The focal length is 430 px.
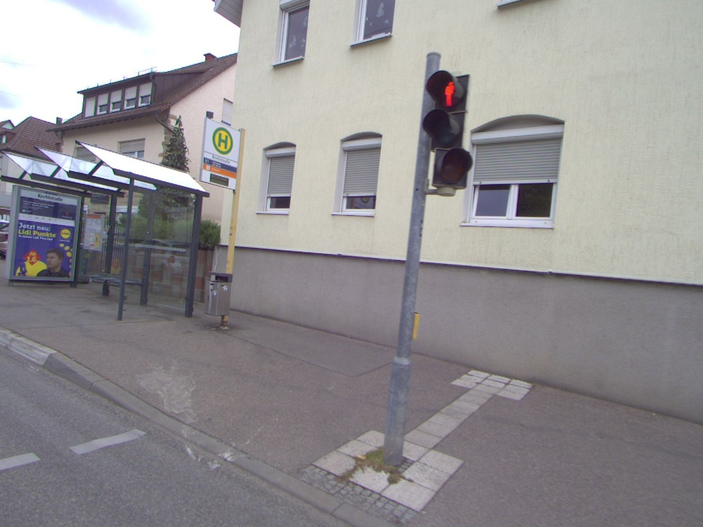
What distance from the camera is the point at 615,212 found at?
5596mm

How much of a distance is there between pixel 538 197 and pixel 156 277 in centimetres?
1010

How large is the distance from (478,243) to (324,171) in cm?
344

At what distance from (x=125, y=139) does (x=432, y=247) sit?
19.9 meters

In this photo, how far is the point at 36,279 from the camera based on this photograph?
997 centimetres

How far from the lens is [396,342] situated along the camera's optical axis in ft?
23.9

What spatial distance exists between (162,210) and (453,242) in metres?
14.0

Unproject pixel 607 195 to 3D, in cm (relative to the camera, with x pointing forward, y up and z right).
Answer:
(567, 86, 335)

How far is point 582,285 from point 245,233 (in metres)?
6.85

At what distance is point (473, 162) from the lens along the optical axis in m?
3.13

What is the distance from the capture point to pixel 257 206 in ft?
31.5

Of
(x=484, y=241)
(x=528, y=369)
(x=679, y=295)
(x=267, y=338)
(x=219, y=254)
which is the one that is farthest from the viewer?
(x=219, y=254)

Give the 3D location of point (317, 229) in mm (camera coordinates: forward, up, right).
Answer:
(8545, 644, -676)

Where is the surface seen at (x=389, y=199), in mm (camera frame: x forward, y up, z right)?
(7585, 1071, 674)

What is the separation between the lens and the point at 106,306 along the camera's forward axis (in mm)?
8574

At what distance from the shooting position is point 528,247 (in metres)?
6.19

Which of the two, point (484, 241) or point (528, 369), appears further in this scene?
point (484, 241)

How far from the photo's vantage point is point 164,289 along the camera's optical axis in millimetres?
11226

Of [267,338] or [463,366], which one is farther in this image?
[267,338]

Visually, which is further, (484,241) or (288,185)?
(288,185)

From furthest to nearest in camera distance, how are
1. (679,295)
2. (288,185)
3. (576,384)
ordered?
(288,185), (576,384), (679,295)

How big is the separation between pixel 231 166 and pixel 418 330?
529cm

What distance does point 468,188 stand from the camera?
3.23m
